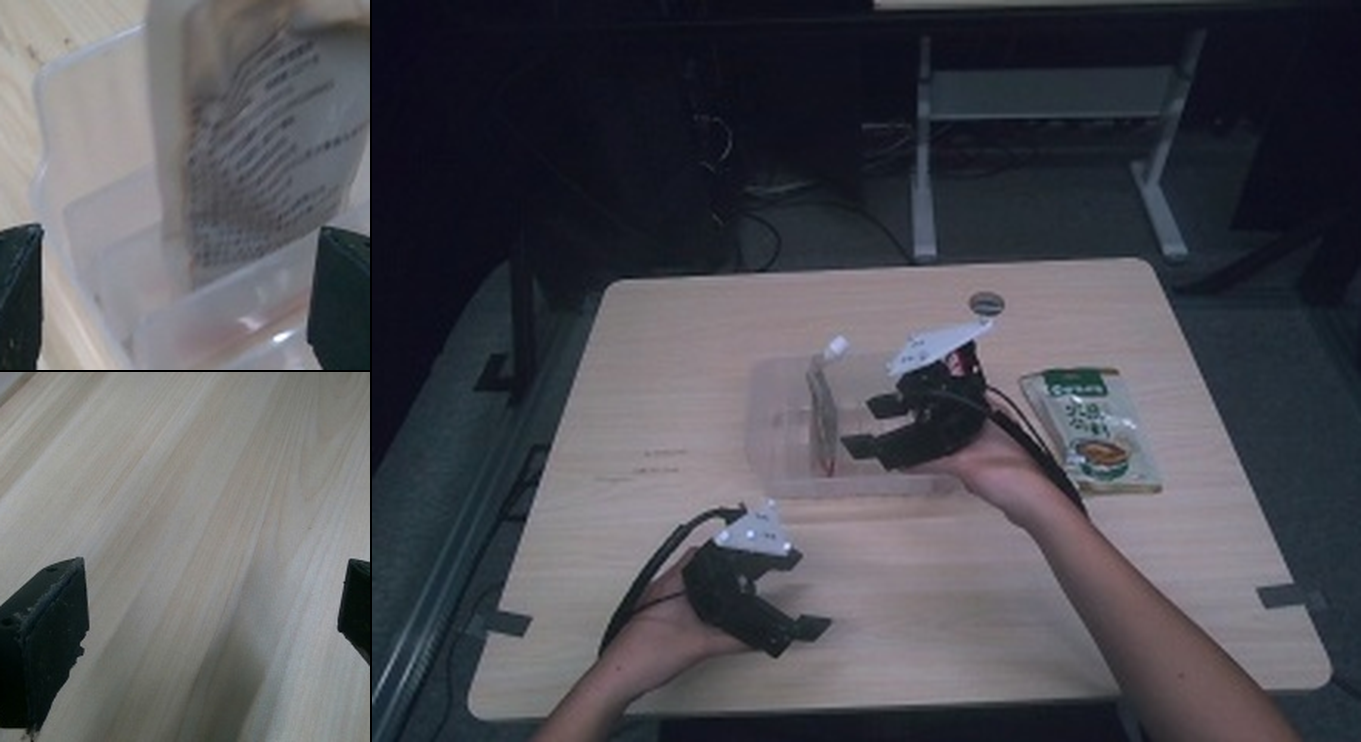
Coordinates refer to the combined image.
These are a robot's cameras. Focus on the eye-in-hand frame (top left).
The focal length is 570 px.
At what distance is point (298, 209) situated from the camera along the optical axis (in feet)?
0.633

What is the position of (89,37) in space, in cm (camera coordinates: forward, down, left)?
(36.6, -9.4, 6.2)

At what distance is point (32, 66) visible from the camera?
35.0cm

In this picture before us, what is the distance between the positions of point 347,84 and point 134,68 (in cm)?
8.8

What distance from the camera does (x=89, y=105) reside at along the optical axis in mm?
221

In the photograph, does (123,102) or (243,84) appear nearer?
(243,84)

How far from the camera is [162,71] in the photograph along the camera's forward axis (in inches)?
4.76

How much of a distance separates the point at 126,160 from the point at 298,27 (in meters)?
0.120

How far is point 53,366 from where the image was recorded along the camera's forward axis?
22.5cm

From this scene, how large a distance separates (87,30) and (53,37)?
0.074 feet

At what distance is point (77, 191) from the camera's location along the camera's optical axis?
237mm

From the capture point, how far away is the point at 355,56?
16.0cm

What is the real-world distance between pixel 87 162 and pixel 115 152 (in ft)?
0.045

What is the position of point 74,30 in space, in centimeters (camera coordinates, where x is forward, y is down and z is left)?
(37.2, -10.1, 7.3)

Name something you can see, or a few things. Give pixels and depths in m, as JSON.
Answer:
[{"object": "spouted pouch", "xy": [267, 131], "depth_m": 0.158}]

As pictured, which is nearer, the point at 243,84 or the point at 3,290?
the point at 3,290

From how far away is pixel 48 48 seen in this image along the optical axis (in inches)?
14.20

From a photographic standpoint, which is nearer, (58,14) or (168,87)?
(168,87)
